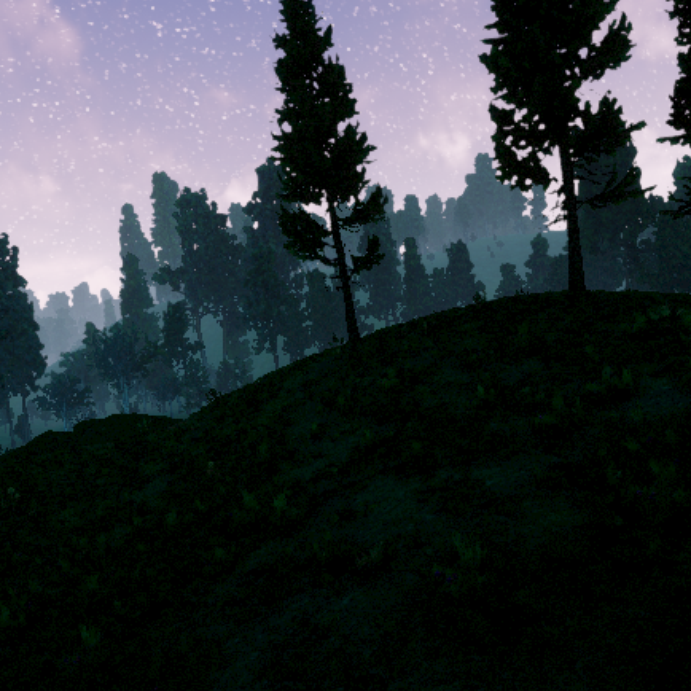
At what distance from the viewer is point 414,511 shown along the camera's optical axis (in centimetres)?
633

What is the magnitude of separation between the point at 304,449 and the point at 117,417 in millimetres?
15802

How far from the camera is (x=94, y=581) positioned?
7460 mm

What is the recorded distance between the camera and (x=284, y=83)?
2222 cm

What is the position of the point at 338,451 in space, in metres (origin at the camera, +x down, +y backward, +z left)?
(2.31, -11.39, 0.17)

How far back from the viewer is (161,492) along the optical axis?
1523 cm

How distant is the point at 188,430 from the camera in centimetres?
1992

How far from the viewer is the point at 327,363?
18326mm

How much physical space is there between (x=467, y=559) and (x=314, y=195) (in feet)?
65.4

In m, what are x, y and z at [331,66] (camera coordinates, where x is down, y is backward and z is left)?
(-12.91, -22.79, 0.62)

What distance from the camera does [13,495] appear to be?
48.2 ft

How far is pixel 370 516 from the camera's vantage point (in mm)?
6762

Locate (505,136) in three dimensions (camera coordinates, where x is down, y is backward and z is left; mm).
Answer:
(-7342, -17661, -5592)

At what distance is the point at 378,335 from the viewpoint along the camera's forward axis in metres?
18.7
